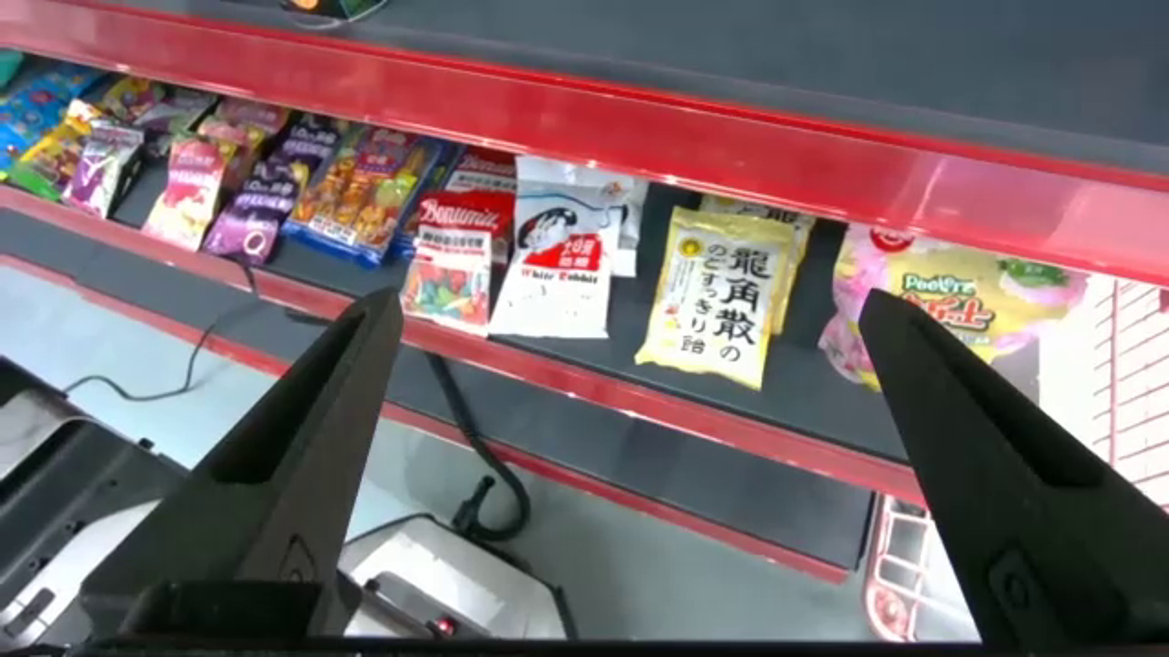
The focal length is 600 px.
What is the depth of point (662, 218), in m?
0.711
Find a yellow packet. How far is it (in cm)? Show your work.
Pixel: (727, 271)
Endpoints: (659, 279), (773, 309)
Span in pixels = √((773 − 659)² + (309 − 279)²) = 118 px
True span ≈ 12.4 cm
Distance from the camera = focal length × true span ÷ span in pixels = 600 × 12.4 ÷ 118 = 63.1 cm
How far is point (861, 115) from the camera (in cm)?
22.5
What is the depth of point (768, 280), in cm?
63.7
